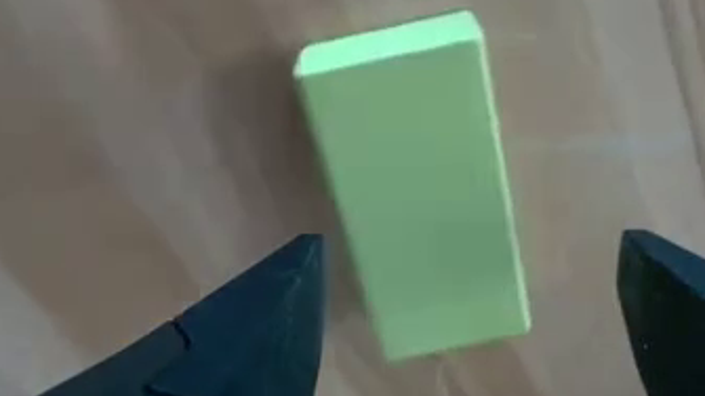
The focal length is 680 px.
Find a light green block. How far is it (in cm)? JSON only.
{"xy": [394, 81], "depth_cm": 11.1}
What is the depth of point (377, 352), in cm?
16.5
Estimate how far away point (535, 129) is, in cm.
14.2
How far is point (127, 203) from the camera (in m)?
0.14
